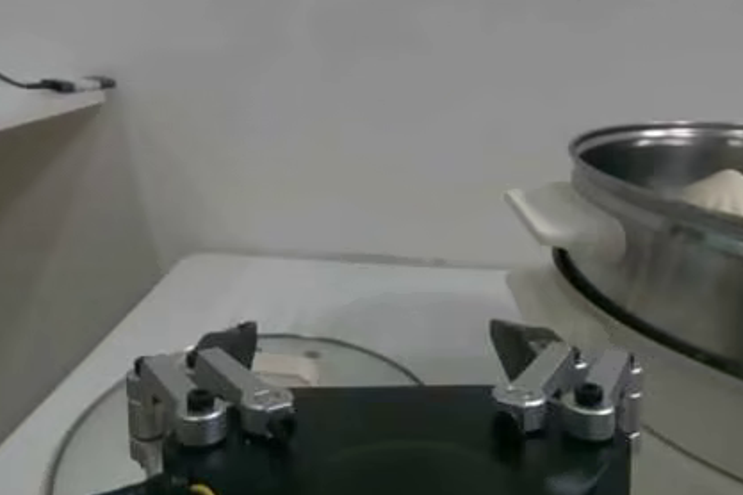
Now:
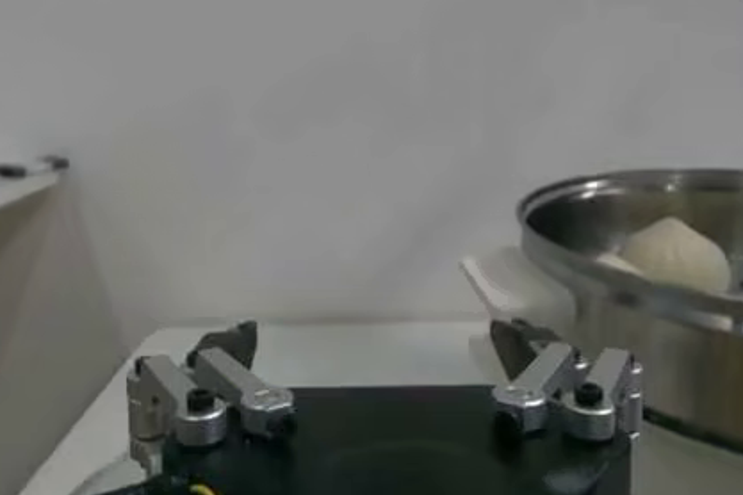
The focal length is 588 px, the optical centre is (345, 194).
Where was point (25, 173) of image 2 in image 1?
[74, 89]
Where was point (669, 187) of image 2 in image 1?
[732, 142]
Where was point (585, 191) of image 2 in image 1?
[642, 139]
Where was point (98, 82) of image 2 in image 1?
[149, 2]
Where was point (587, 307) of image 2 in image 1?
[638, 239]
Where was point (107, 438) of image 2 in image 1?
[140, 347]
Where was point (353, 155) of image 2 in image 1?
[399, 94]
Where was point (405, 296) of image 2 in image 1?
[439, 241]
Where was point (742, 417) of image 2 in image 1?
out of view
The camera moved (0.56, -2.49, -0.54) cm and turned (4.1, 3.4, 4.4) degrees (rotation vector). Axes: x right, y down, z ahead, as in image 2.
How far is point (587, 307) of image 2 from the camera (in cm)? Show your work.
In image 1: (638, 239)
Lens distortion: small
With the camera's turn undone = (638, 239) rotated by (-4.1, -3.4, -4.4) degrees = (602, 259)
Parallax in y = 259 - 307 = -48 px
Pixels from centre = 259 - 194 = 65 px
Depth = (focal length × move down - pixels from centre × move ahead) / parallax = (588 × (-2.49) - 65 × (-0.54)) / (-48) = (-1464.12 - (-35.1)) / (-48) = -1429.02 / (-48) = 29.8 cm
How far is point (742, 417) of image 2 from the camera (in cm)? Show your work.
In image 1: out of view, so can't triangulate
Depth by eye ≈ 25.0 cm
